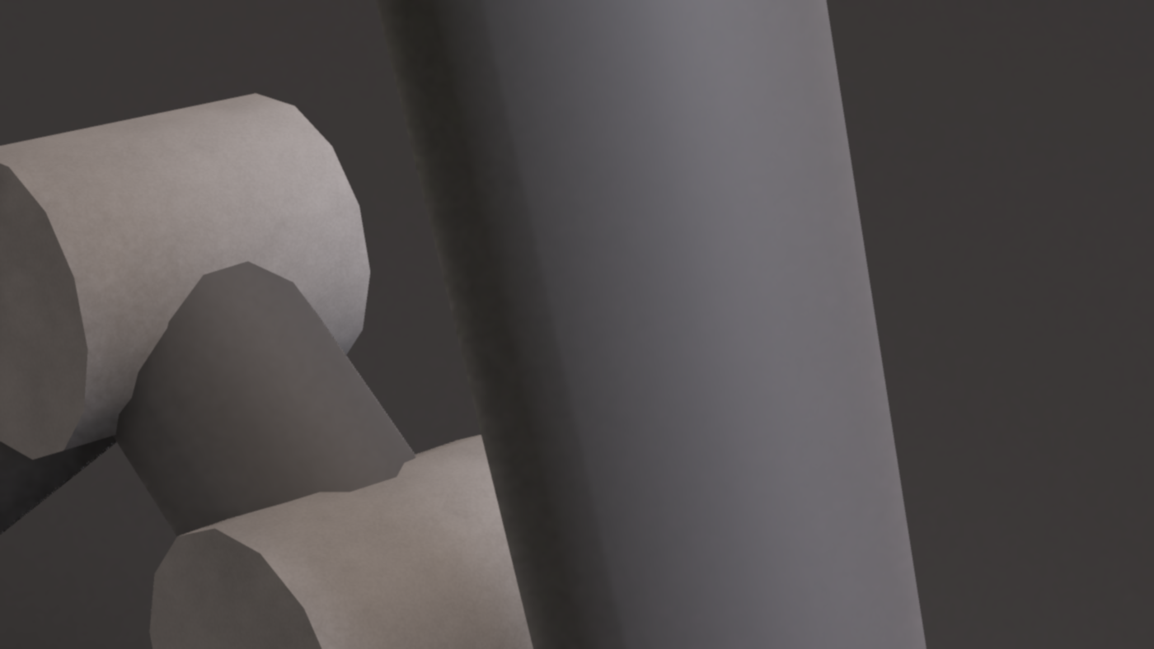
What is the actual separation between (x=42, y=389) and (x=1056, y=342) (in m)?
0.820

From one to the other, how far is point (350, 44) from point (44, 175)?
1.432m

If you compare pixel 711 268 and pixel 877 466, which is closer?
pixel 711 268

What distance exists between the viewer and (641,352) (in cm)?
41.3

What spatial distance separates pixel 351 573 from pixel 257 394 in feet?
0.218

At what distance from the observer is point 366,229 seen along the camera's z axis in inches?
60.62

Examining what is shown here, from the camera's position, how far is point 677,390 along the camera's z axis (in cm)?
41.6

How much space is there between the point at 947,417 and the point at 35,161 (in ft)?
2.305

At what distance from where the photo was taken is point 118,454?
3.895 feet

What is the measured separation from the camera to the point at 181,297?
2.060ft

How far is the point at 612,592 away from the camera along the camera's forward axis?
17.29 inches

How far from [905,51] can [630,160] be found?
1.653 metres

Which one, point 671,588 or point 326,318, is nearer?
point 671,588

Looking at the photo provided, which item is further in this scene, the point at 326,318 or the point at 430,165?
the point at 326,318

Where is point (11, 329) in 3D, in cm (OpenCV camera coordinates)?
(-15.4, 0.1, 63.8)

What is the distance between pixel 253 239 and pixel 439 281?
0.799 m

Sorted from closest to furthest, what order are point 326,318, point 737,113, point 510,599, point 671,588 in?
point 737,113 → point 671,588 → point 510,599 → point 326,318

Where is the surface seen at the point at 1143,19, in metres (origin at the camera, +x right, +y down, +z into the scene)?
(0.514, -0.277, 2.131)

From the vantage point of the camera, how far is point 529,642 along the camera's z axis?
0.598 m

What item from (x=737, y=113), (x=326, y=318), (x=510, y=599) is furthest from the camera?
(x=326, y=318)

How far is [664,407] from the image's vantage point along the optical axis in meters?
0.417

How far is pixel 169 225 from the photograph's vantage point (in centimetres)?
62.8

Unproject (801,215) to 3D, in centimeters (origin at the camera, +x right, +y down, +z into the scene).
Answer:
(4.0, -1.9, 41.4)
